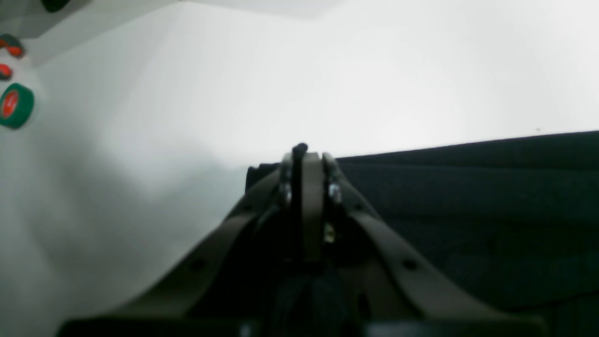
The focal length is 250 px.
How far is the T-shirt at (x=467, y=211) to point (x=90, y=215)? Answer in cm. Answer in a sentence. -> I'd say 33.9 cm.
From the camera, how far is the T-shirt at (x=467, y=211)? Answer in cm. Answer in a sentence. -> I'd say 17.4 cm.
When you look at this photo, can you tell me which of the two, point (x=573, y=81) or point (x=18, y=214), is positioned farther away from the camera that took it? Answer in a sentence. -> Point (x=18, y=214) lies farther out.
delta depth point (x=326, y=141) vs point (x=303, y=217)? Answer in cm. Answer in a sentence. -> Point (x=326, y=141) sits 12.1 cm further back.
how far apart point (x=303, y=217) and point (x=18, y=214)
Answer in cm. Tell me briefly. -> Looks like 35.6 cm.
